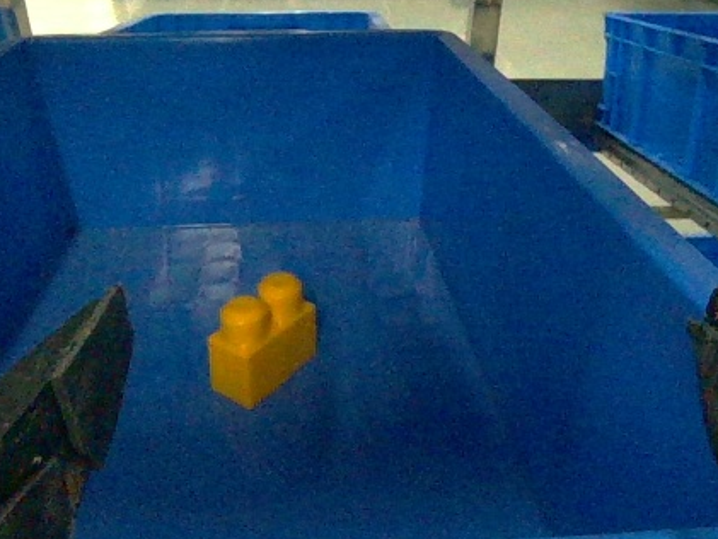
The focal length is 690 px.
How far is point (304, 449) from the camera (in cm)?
37.0
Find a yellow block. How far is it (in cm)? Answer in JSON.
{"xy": [261, 338], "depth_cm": 38.8}
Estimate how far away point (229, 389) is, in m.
0.399
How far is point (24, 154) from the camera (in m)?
0.510
